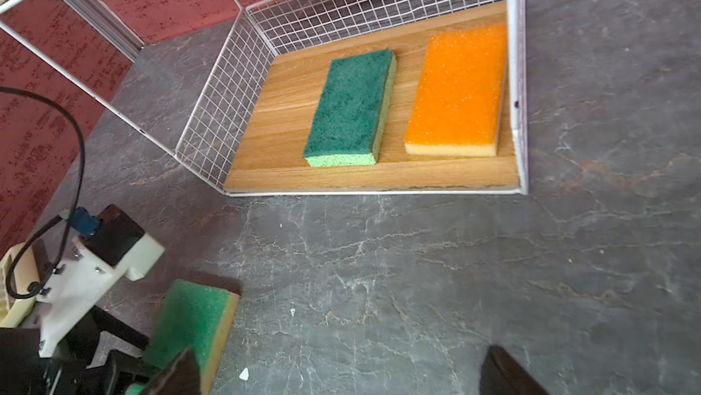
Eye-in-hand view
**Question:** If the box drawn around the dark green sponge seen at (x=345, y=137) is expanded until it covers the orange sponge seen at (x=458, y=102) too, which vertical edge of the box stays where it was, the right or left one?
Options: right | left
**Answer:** left

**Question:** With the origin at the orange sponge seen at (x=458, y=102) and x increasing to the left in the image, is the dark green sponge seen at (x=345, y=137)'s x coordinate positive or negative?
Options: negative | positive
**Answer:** positive

